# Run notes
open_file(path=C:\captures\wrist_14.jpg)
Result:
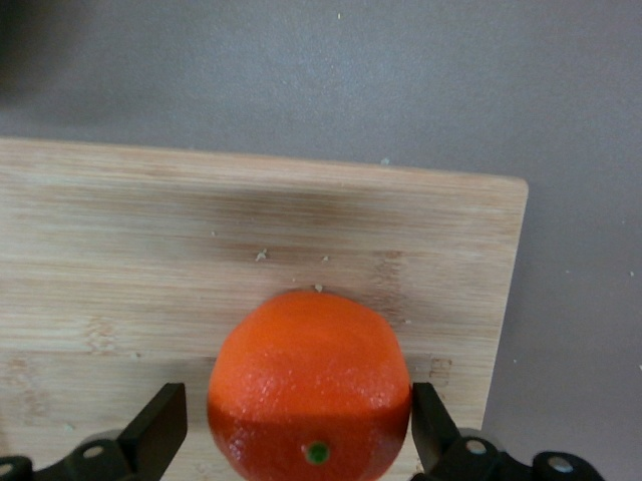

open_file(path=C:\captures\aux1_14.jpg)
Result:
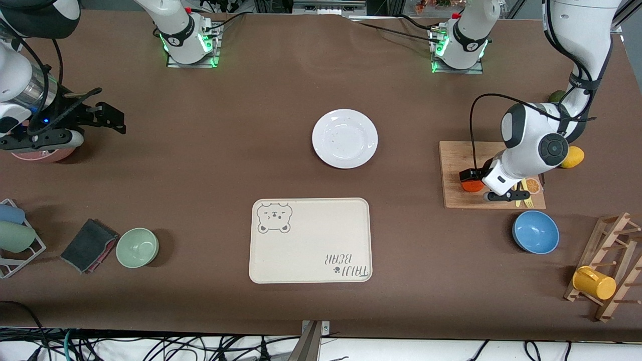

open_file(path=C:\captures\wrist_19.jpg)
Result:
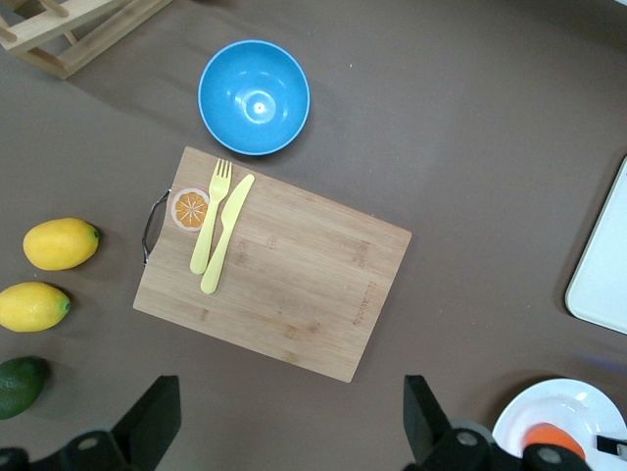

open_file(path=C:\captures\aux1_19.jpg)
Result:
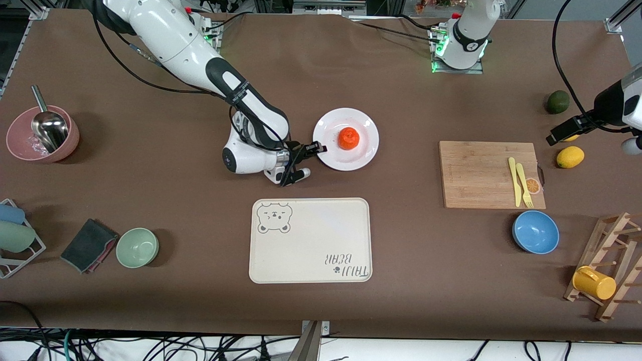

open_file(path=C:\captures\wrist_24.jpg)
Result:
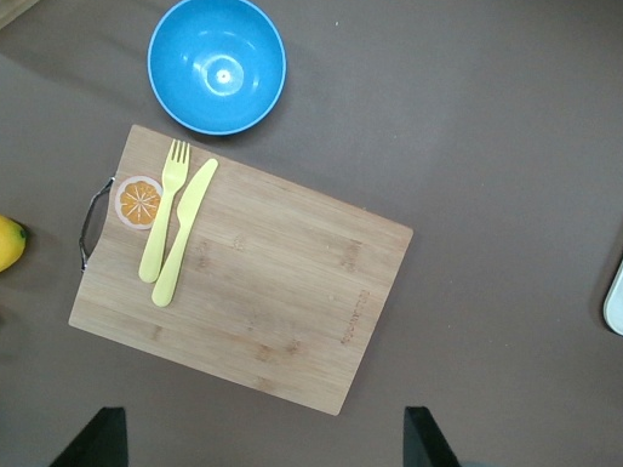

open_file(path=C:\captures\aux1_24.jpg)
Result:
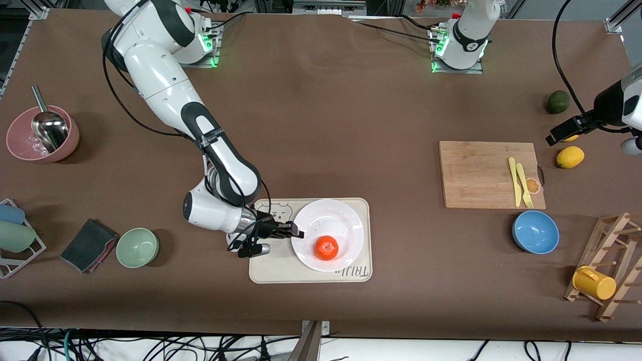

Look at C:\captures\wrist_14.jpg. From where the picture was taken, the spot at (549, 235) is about 183 mm away.
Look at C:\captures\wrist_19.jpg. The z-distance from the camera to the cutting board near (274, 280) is 531 mm.
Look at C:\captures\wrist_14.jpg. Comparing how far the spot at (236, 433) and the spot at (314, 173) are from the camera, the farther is the spot at (314, 173).
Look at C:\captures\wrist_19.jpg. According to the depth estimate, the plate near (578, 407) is 582 mm from the camera.
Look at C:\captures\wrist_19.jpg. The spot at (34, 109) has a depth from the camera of 503 mm.
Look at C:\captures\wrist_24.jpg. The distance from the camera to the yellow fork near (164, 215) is 508 mm.
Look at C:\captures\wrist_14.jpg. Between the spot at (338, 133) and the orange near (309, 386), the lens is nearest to the orange near (309, 386).
